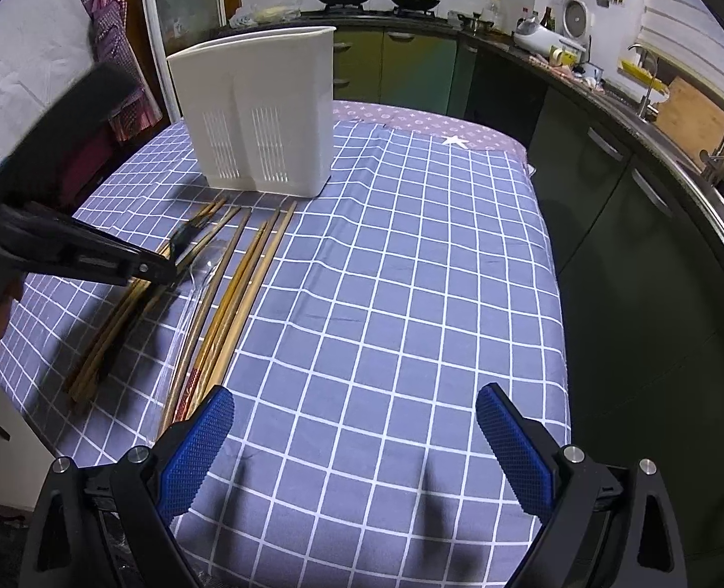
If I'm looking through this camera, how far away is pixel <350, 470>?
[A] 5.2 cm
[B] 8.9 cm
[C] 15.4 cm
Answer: C
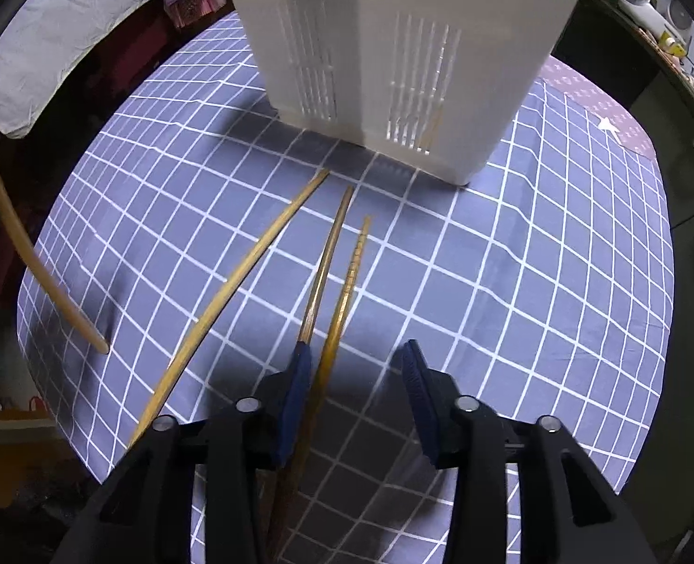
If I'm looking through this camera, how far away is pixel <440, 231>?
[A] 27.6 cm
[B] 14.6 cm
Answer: B
